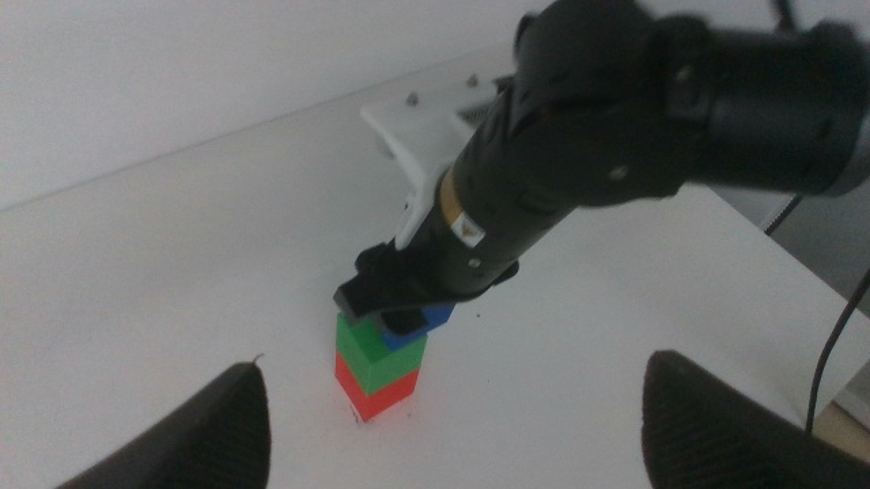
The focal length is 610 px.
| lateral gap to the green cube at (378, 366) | Left by 4.5 cm. |
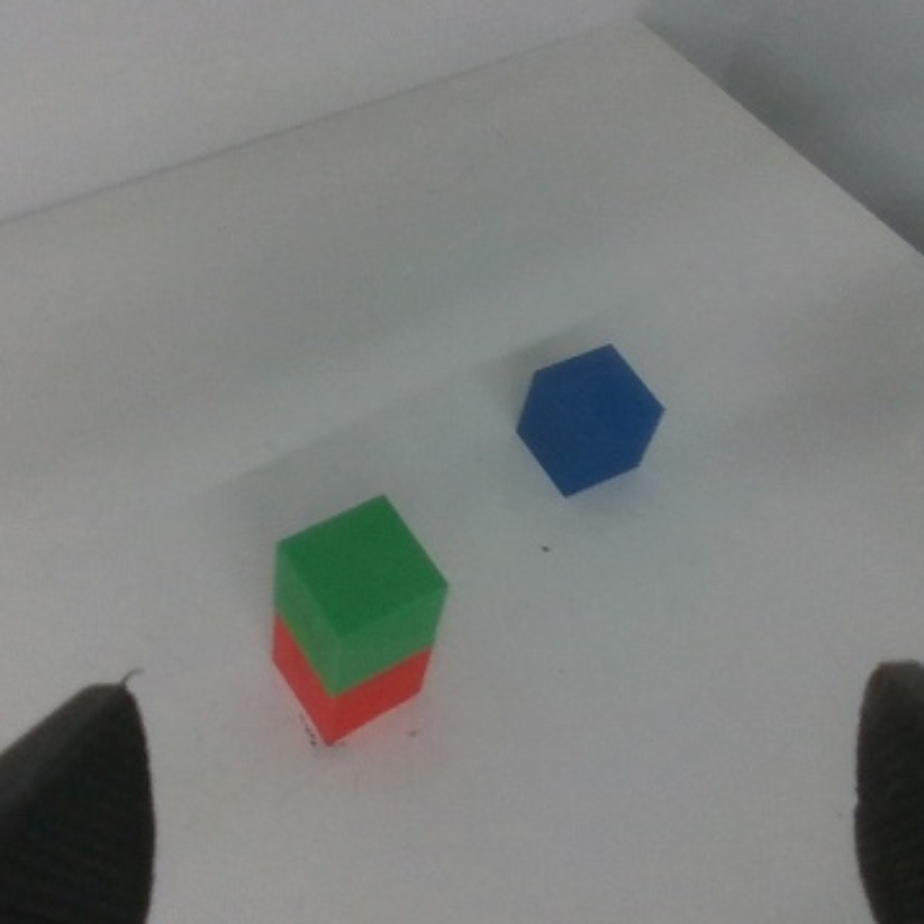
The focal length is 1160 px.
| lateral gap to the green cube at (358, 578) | Left by 4.5 cm. |
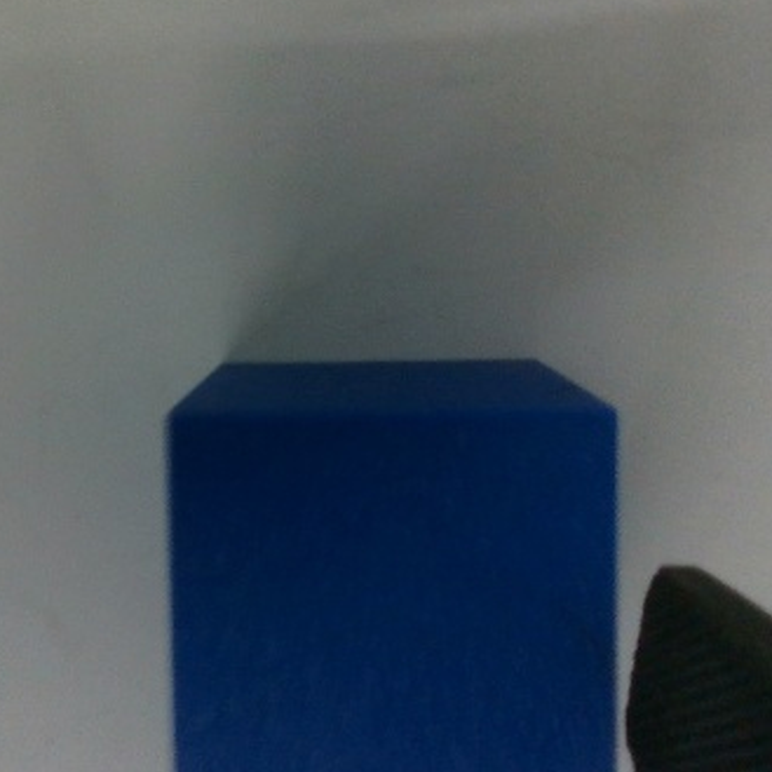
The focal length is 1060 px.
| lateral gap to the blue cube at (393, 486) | Right by 1.1 cm. |
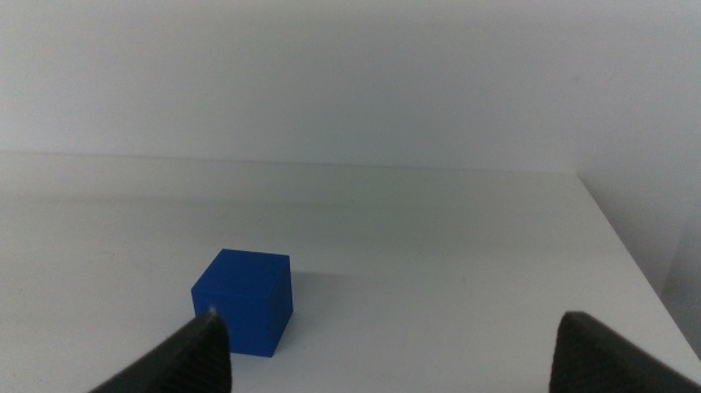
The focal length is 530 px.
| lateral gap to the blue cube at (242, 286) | Left by 8.5 cm. |
